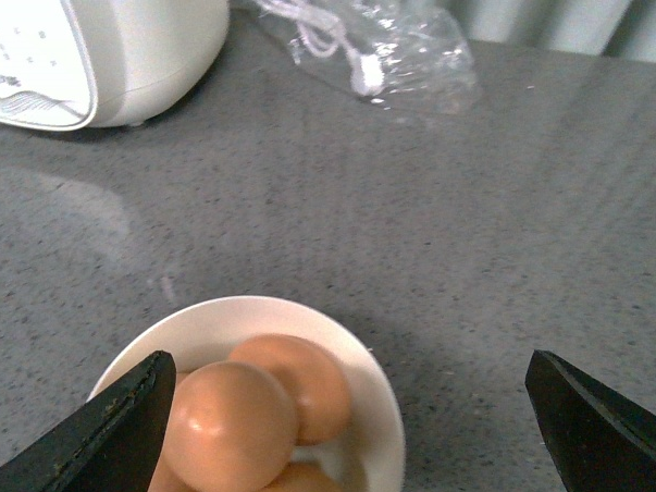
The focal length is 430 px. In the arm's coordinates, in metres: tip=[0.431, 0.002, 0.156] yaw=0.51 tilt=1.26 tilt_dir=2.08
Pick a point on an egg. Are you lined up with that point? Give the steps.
Egg: pixel (304, 367)
Spot straight below the gripper: (325, 470)
Gap right in the picture ≈ -0.009 m
Gap up in the picture ≈ 0.036 m
Picture right, in the arm's axes = (cos(yaw), sin(yaw)) = (cos(0.51), sin(0.51)) = (0.873, 0.488)
Picture up, in the arm's axes = (-sin(yaw), cos(yaw)) = (-0.488, 0.873)
Move = gap right · picture right + gap up · picture up = -0.009 · (0.873, 0.488) + 0.036 · (-0.488, 0.873) = (-0.025, 0.027) m
Goal = tip + move = (0.431, 0.002) + (-0.025, 0.027) = (0.406, 0.029) m
Length of the move = √((-0.025)² + 0.027²) = 0.037 m
Lined up (within 0.02 m)? 0.037 ≥ 0.02, so no
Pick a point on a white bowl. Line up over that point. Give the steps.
White bowl: pixel (364, 459)
Spot straight below the gripper: (325, 470)
Gap right in the picture ≈ 0.015 m
Gap up in the picture ≈ 0.005 m
Picture right, in the arm's axes = (cos(yaw), sin(yaw)) = (cos(0.51), sin(0.51)) = (0.873, 0.488)
Picture up, in the arm's axes = (-sin(yaw), cos(yaw)) = (-0.488, 0.873)
Move = gap right · picture right + gap up · picture up = 0.015 · (0.873, 0.488) + 0.005 · (-0.488, 0.873) = (0.011, 0.012) m
Goal = tip + move = (0.431, 0.002) + (0.011, 0.012) = (0.442, 0.014) m
Length of the move = √(0.011² + 0.012²) = 0.016 m
Already lined up (within 0.02 m)? 0.016 < 0.02, so yes
